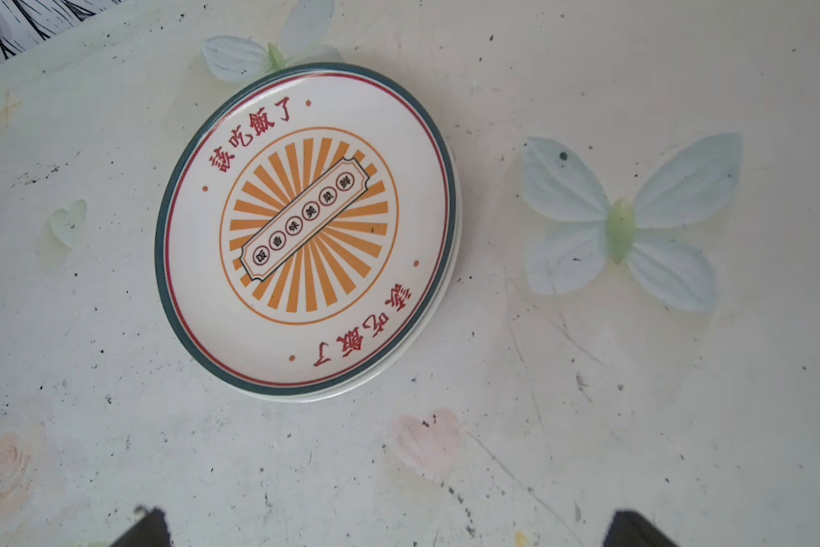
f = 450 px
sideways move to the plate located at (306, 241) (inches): 2 left
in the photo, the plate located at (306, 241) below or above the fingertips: above
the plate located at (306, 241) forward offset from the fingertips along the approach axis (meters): 0.18
